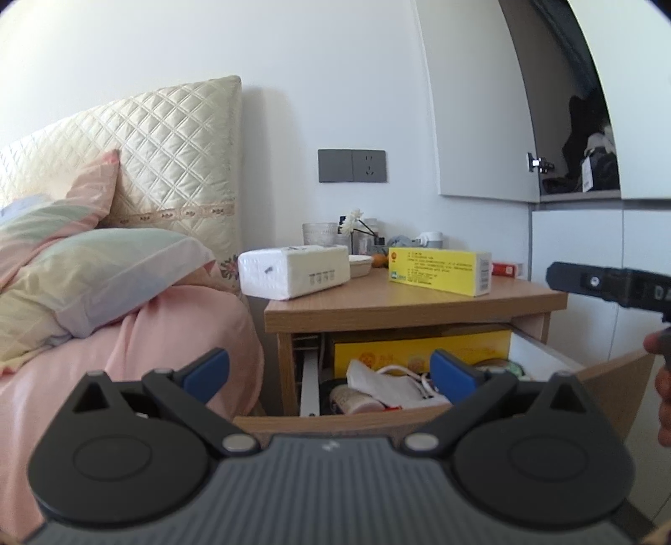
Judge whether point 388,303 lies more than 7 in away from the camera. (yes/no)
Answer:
yes
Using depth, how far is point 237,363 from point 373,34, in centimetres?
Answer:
approximately 91.5 cm
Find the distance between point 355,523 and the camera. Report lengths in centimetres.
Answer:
approximately 3.8 cm
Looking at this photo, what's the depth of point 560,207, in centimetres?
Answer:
approximately 70.4 cm
